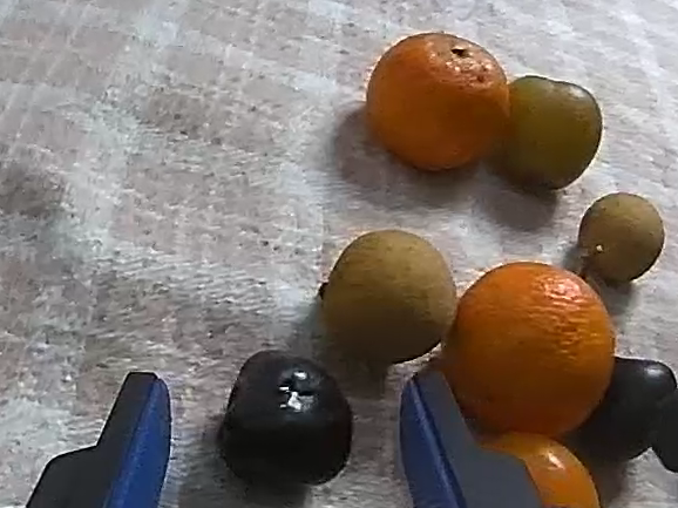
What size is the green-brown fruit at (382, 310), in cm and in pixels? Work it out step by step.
Physical size ≈ 2.6 cm
Opposite edges: (357, 355), (424, 239)
Apparent size = sqrt((424 - 357)^2 + (355 - 239)^2) = 134 px
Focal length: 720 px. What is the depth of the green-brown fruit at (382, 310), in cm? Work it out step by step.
Depth = focal length * physical size / apparent size = 720 * 2.6 / 134 = 14.0 cm
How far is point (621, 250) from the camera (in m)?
0.177
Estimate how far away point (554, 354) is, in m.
0.130
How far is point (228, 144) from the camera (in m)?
0.178
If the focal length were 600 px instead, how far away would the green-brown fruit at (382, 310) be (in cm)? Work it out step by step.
Depth = focal length * physical size / apparent size = 600 * 2.6 / 134 = 11.6 cm
